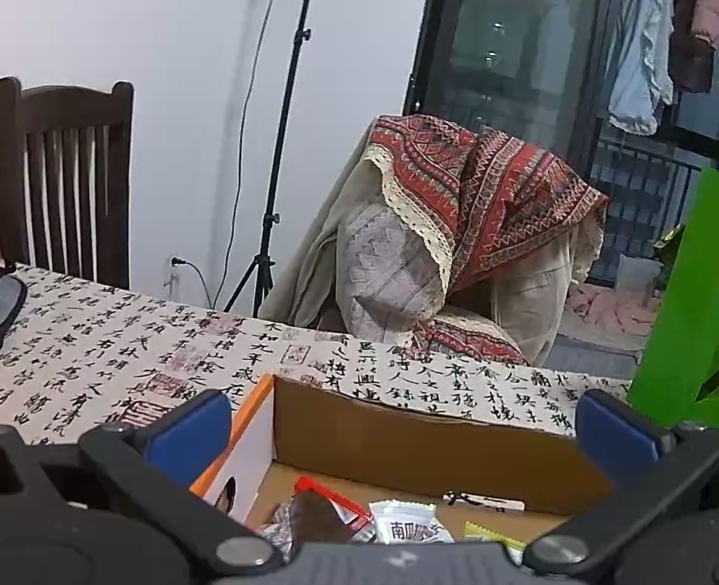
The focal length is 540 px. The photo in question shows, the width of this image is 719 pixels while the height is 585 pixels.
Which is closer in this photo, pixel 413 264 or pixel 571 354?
pixel 413 264

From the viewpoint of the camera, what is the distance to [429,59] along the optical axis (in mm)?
1752

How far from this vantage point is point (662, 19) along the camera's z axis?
2034 millimetres

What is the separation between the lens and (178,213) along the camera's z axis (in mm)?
1519

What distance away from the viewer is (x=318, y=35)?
1.56 meters

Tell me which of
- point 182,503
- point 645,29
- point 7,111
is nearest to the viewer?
point 182,503

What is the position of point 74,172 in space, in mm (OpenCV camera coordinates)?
(-525, -208, 875)

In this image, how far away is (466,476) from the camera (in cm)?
35.6

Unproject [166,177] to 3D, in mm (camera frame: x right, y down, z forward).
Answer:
(-530, -305, 1386)

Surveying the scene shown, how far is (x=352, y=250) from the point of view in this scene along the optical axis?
1068mm

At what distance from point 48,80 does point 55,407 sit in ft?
2.15

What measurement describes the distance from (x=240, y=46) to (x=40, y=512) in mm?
1814

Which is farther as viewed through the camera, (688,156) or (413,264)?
(688,156)

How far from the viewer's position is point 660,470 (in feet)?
0.25

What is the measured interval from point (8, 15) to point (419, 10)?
1.35 m

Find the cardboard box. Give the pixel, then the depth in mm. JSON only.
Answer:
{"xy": [410, 441], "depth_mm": 353}

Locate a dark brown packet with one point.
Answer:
[313, 518]

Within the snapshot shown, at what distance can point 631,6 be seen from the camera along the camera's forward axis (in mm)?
2075

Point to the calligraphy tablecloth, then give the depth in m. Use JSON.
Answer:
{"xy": [47, 357], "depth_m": 0.430}

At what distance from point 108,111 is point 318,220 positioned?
51.9cm
